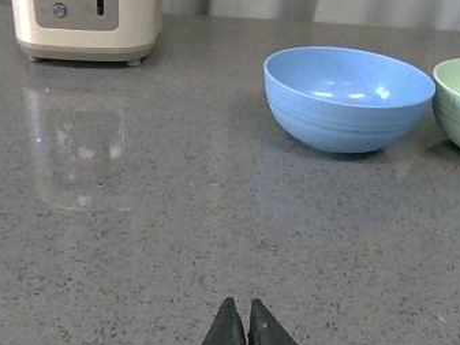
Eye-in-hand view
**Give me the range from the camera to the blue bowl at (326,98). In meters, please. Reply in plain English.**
Looking through the camera, the blue bowl at (326,98) is about 0.476 m away.

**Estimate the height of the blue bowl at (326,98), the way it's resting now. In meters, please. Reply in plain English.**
The blue bowl at (326,98) stands 0.057 m high.

